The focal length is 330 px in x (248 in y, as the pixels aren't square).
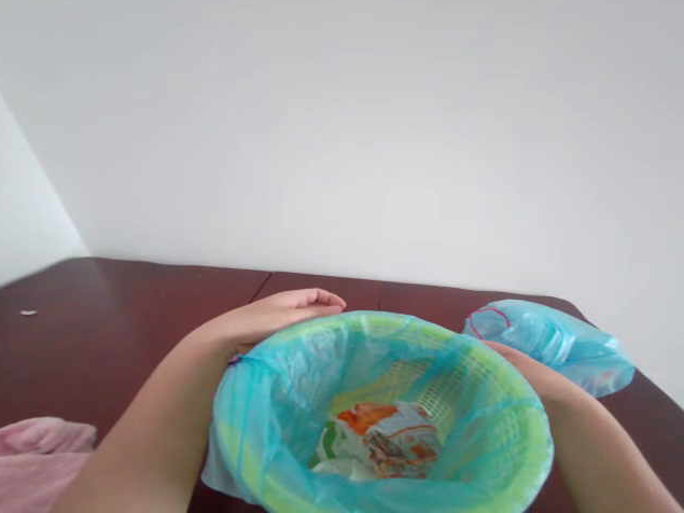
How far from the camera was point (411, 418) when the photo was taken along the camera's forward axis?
0.31 m

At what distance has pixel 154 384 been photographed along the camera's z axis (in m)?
0.29

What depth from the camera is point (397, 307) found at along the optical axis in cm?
76.3

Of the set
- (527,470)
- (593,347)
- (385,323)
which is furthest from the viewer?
(593,347)

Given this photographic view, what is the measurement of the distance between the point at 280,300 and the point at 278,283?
501 millimetres

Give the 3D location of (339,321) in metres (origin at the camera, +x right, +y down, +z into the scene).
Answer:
(-0.003, 0.096, 0.364)

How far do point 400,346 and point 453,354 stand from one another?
0.195 ft

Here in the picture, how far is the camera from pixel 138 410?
27.7 cm

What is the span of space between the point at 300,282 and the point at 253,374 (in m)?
0.60

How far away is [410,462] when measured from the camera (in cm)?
28.4

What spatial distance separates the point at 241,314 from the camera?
1.119 feet

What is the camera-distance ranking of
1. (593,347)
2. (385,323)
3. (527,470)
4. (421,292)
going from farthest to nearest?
(421,292)
(593,347)
(385,323)
(527,470)

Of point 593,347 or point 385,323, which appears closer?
point 385,323

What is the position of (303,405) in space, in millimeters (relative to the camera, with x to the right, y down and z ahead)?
(-37, 186, 292)

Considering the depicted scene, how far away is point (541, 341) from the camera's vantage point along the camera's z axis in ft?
1.33

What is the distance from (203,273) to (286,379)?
0.68m

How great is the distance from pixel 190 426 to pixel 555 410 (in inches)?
13.71

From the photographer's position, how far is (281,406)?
0.953ft

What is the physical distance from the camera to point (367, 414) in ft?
0.99

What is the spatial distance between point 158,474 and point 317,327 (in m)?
0.21

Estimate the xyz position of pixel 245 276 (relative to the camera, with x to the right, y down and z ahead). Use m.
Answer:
(-0.246, 0.070, 0.884)

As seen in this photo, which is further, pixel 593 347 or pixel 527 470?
pixel 593 347
